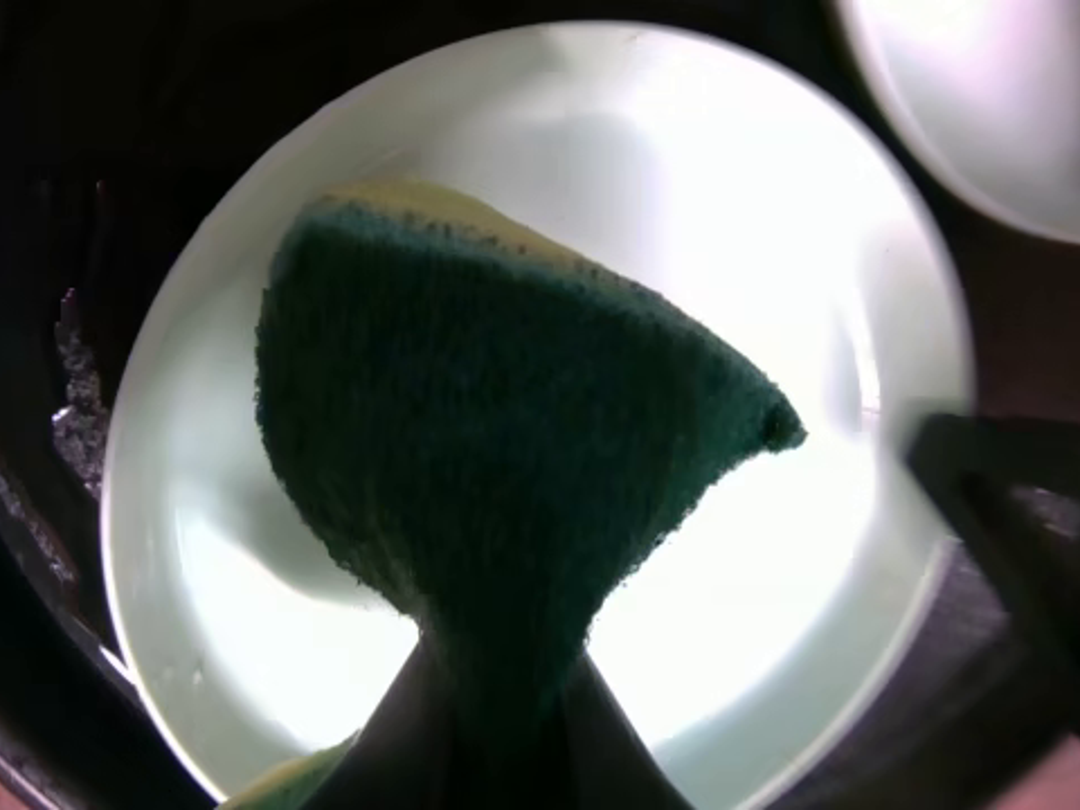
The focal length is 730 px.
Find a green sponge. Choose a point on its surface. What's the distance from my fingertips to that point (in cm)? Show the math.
Where the fingertips would meet: at (491, 665), depth ≈ 9.5 cm
Green sponge: at (509, 415), depth ≈ 7.4 cm
Forward = object depth - fingertip depth = 7.4 - 9.5 = -2.1 cm
Right of the fingertips ≈ 0.2 cm
Down from the fingertips ≈ -3.3 cm
Total distance = sqrt(forward^2 + right^2 + down^2) = sqrt((-2.1)^2 + 0.2^2 + (-3.3)^2) = 3.9 cm
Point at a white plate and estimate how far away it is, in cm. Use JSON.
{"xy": [631, 133], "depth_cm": 15.0}
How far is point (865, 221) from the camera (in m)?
0.17
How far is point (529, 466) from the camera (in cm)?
7.4
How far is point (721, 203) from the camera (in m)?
0.16
